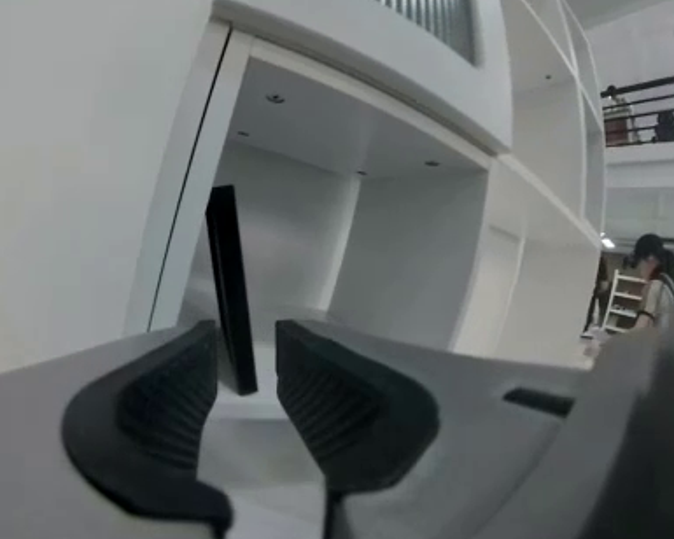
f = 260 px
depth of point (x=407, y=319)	34 cm
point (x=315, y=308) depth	47 cm
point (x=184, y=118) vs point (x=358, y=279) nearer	point (x=184, y=118)
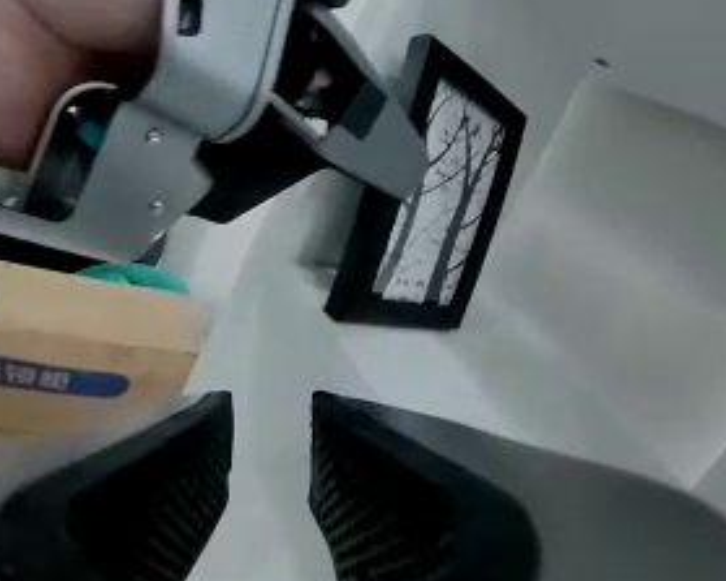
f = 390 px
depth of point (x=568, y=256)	35 cm
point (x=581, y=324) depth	34 cm
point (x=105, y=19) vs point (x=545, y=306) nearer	point (x=105, y=19)
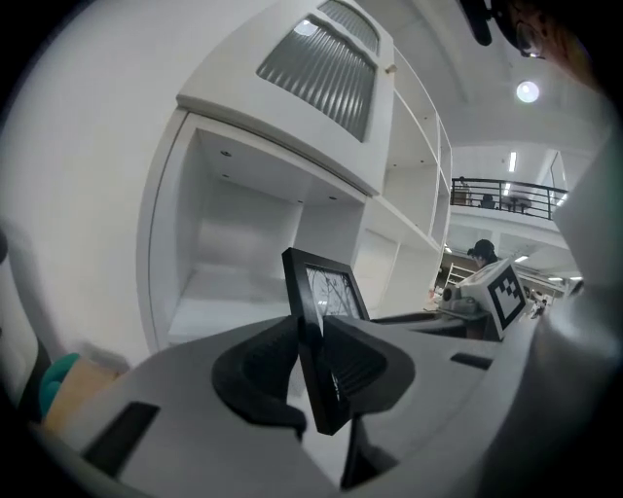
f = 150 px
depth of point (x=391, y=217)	33 cm
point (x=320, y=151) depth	16 cm
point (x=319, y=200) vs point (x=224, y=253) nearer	point (x=319, y=200)
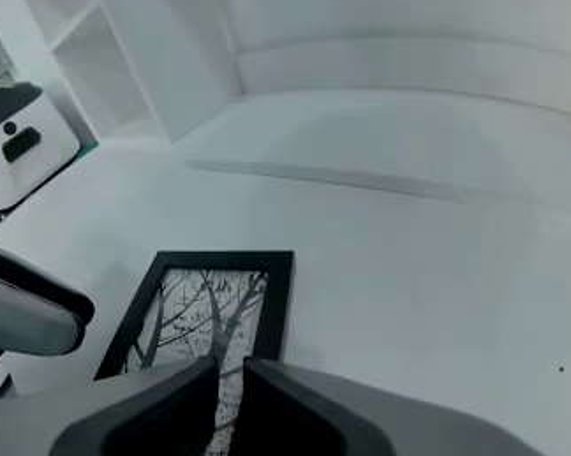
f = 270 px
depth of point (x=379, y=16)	34 cm
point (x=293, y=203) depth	25 cm
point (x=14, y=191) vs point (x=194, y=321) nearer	point (x=194, y=321)
